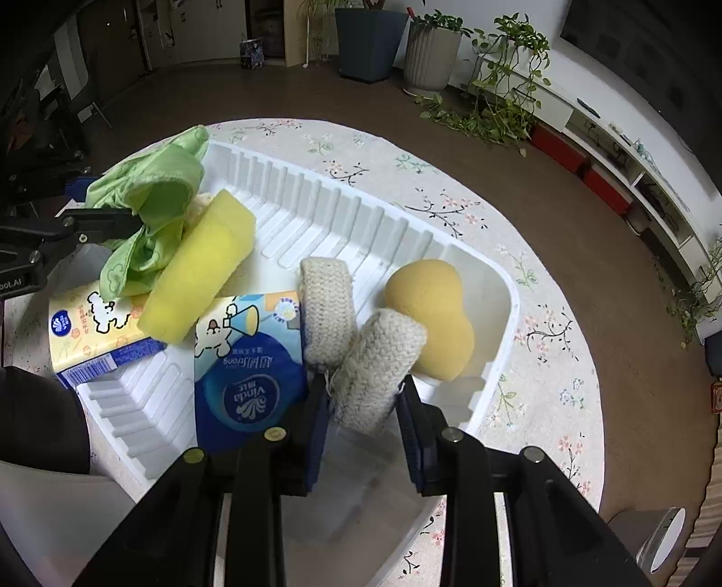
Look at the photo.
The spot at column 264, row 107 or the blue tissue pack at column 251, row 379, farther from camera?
The spot at column 264, row 107

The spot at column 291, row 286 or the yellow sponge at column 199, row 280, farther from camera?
The spot at column 291, row 286

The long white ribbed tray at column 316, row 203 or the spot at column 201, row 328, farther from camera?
The long white ribbed tray at column 316, row 203

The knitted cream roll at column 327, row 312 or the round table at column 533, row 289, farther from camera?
The round table

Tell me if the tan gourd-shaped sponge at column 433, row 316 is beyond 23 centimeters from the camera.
No

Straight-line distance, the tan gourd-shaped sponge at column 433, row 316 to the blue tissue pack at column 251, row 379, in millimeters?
83 millimeters

